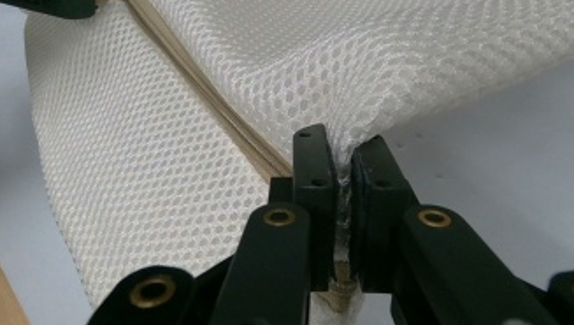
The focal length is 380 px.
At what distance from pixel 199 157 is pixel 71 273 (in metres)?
0.130

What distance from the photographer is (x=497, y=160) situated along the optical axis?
16.2 centimetres

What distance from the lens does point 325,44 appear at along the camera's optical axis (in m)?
0.111

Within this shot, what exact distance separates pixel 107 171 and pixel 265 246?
123mm

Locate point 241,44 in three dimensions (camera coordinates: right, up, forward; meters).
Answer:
(-0.018, 0.047, 0.150)

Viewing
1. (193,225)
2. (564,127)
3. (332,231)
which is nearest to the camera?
(332,231)

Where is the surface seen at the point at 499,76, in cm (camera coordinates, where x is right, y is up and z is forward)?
(5.8, 2.3, 10.0)

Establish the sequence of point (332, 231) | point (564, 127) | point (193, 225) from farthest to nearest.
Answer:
point (564, 127) → point (193, 225) → point (332, 231)

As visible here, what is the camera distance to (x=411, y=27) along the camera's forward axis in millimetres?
102

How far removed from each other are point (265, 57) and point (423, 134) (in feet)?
0.277

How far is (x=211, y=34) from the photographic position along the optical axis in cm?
15.1

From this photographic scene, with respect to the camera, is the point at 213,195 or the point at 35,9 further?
the point at 35,9

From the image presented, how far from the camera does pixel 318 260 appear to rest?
82mm

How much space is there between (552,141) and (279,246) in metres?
0.148

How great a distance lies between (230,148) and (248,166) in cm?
1.2

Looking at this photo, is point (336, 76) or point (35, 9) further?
point (35, 9)

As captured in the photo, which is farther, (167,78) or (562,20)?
(167,78)

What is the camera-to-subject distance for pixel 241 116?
5.39 inches

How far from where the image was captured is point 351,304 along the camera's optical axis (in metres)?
0.093

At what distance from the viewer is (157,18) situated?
173 millimetres

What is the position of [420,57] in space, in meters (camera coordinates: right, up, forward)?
(0.034, 0.027, 0.095)

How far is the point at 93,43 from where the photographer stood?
18.3cm

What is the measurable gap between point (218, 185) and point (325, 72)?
54 mm
